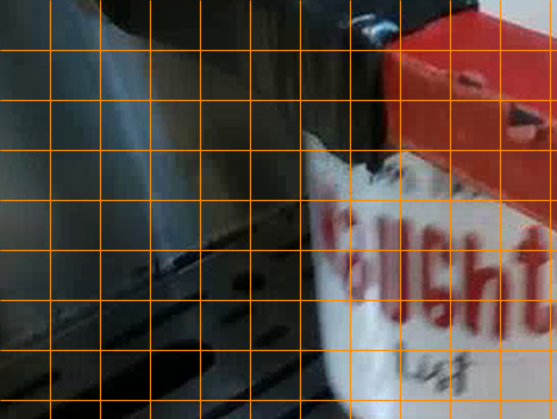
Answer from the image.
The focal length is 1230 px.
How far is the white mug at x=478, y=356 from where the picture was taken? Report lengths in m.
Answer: 0.253 m.
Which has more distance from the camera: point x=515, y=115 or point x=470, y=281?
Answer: Point x=470, y=281.
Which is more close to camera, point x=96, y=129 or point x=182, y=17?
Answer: Point x=182, y=17.
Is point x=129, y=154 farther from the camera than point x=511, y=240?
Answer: Yes.
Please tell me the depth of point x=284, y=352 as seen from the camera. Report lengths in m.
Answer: 0.349 m.
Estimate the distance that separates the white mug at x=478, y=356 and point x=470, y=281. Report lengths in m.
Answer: 0.022 m.
